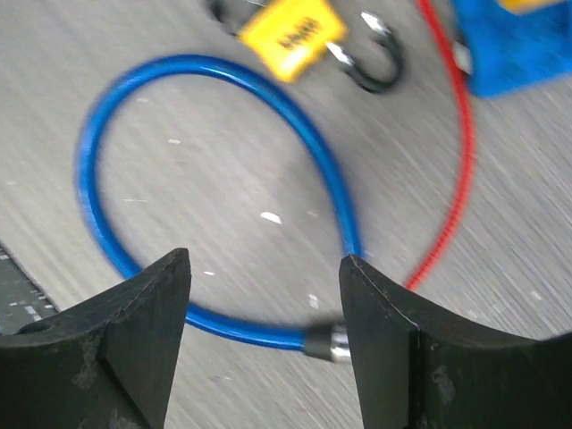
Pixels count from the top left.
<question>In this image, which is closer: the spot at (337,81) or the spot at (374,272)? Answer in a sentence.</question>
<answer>It's the spot at (374,272).</answer>
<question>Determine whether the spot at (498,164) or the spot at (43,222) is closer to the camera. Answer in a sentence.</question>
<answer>The nearer one is the spot at (498,164).</answer>
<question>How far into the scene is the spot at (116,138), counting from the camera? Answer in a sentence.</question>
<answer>That's 0.264 m.</answer>
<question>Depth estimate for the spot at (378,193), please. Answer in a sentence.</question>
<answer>The camera is 0.243 m from the spot at (378,193).</answer>
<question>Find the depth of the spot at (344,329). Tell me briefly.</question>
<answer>Somewhere near 0.254 m.</answer>
